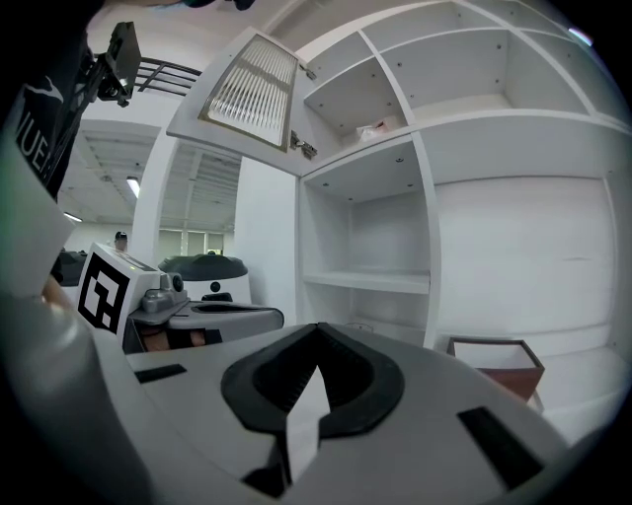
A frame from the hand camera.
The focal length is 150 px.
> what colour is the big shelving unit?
white
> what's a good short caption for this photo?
gripper view of a shelving unit
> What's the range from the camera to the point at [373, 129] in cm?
25.1
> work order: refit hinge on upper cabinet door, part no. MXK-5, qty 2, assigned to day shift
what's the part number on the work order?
MXK-5
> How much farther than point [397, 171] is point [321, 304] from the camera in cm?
10.4
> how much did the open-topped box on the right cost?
i can't tell its price from a photo.
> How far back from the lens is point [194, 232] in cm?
452.4
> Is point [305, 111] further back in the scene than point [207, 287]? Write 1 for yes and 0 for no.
0
